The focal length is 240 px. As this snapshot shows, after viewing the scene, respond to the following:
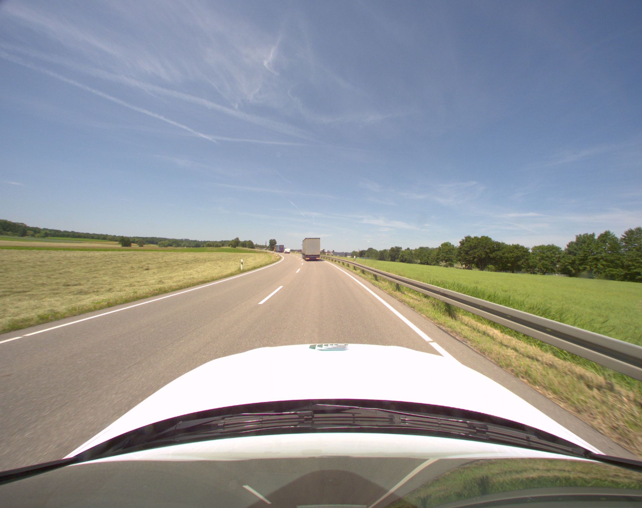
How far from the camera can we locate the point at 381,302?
7.27 meters

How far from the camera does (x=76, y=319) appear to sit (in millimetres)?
5900

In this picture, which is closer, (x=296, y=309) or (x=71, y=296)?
(x=296, y=309)

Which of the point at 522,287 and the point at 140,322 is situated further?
the point at 522,287

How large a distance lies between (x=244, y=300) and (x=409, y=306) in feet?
16.9

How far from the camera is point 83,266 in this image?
2853cm

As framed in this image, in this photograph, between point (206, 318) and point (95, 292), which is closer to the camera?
point (206, 318)

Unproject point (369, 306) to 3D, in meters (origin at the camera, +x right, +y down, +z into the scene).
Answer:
(1.22, 1.49, 6.67)

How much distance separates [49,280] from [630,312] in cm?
3673

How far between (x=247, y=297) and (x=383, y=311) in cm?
478

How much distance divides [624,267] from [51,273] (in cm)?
11943

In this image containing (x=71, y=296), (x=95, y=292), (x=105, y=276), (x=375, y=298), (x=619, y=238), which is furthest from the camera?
(x=619, y=238)

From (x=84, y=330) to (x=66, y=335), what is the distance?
312mm

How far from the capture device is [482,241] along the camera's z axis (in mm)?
78237

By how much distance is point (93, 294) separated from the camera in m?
14.6

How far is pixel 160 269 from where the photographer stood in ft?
99.4

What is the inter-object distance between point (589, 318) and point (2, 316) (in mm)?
24360

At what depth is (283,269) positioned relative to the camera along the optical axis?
72.9ft

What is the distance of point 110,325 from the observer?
210 inches

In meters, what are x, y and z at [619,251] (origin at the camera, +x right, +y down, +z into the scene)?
(85.39, -0.44, 69.67)

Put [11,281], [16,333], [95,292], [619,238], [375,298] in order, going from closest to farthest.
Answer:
[16,333]
[375,298]
[95,292]
[11,281]
[619,238]

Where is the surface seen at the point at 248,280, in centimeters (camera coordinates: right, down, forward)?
(-444, 159, 1394)

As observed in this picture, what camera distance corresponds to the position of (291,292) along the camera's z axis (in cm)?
957
